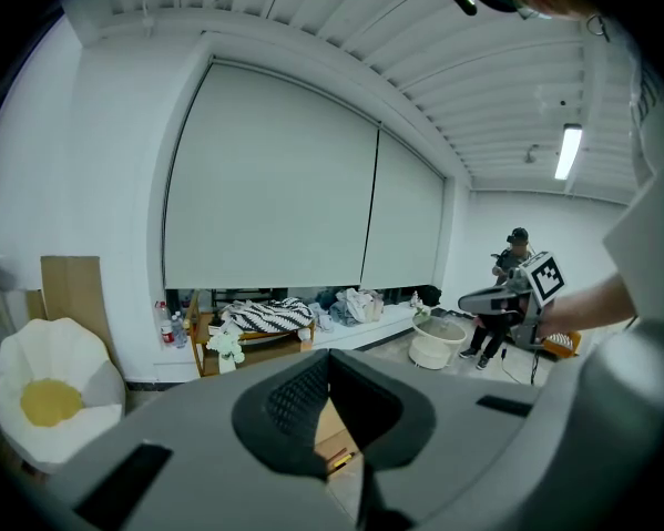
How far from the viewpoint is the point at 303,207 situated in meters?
1.323

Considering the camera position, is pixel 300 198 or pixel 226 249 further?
pixel 300 198

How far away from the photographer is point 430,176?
7.531ft

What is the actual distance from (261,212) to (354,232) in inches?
35.24

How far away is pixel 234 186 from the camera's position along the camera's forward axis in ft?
3.346

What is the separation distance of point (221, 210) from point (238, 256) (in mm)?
354

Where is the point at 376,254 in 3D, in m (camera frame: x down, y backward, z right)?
(-0.127, -1.870, 0.505)

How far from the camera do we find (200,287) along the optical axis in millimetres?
1004

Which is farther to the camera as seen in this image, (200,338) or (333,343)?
(333,343)

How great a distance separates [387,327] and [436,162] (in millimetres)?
2582

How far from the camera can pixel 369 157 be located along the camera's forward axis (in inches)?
62.66

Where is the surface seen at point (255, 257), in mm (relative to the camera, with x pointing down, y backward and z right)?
(-60, -1192, -575)

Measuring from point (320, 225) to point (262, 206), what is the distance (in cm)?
51.5

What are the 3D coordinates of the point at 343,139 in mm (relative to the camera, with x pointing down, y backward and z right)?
(-1208, -1384, 109)

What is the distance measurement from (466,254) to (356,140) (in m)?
3.202

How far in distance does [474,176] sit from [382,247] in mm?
3043

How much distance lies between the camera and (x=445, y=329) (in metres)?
1.583

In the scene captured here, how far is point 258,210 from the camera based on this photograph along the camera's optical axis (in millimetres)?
1143

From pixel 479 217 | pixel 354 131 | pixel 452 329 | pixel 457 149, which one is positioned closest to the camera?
pixel 354 131

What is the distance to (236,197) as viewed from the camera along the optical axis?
1045mm

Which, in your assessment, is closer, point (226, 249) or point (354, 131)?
point (226, 249)

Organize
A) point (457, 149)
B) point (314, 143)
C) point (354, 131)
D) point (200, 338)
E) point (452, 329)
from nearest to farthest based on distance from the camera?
1. point (200, 338)
2. point (314, 143)
3. point (354, 131)
4. point (452, 329)
5. point (457, 149)

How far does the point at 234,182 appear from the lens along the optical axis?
3.325 feet
